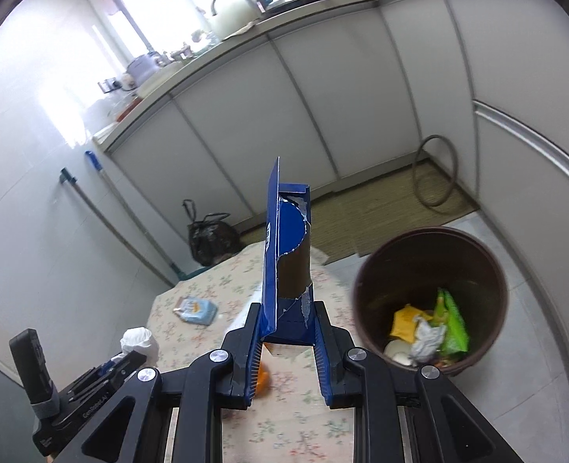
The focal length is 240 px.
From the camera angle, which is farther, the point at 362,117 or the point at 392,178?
the point at 392,178

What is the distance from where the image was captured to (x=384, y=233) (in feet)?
2.583

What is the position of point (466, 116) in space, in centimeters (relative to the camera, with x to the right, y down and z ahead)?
(48.3, -31.9, 46.0)

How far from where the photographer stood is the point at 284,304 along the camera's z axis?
0.336 ft

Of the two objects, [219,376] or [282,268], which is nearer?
[219,376]

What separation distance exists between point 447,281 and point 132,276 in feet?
3.260

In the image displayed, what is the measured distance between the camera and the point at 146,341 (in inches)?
8.24

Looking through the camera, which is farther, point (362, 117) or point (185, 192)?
point (185, 192)

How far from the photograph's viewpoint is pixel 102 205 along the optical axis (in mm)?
737

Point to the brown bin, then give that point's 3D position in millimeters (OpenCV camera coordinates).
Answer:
(479, 254), at (326, 33, 309)

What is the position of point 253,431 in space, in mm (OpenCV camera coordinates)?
(-51, 317, 288)

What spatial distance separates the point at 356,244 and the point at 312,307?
0.745 meters

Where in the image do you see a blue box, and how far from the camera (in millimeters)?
(292, 254), 113 millimeters

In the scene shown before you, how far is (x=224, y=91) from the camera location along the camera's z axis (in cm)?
73.1

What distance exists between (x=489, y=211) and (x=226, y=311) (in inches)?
30.78

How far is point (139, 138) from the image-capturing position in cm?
80.4

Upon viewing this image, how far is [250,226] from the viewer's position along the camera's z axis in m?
1.121

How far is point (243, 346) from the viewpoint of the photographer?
3.28 inches

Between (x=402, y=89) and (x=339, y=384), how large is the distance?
97.9cm
